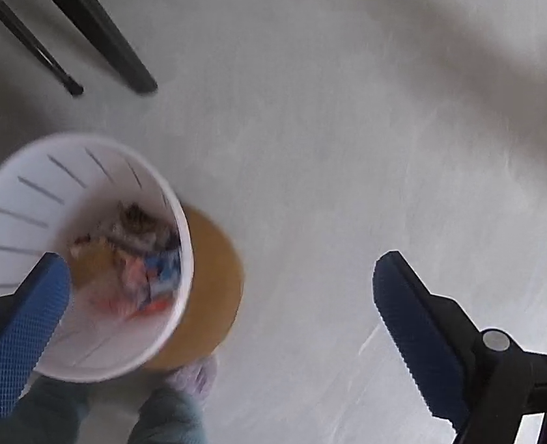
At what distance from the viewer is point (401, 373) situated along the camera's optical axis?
862mm

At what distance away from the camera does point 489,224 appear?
2.984ft

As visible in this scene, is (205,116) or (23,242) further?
(205,116)

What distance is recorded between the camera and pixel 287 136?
3.002 ft

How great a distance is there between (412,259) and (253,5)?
2.484ft

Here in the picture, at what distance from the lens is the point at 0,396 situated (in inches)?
2.69

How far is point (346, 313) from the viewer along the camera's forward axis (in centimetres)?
87.4

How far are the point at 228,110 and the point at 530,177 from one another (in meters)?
0.825

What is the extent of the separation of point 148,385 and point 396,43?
1038mm

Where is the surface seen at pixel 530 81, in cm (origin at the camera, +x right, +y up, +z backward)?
(77.6, 36.5, -96.2)

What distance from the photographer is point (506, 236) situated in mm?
908

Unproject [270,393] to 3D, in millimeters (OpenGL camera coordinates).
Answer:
(3, -387, -846)

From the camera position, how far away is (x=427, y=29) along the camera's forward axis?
38.00 inches

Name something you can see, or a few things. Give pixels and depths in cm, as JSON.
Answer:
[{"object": "round wooden disc", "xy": [214, 298], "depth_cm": 62.3}]

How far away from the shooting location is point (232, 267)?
647 mm

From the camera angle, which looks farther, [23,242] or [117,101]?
[117,101]

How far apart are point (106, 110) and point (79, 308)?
0.583 m

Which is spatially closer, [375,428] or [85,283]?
[85,283]
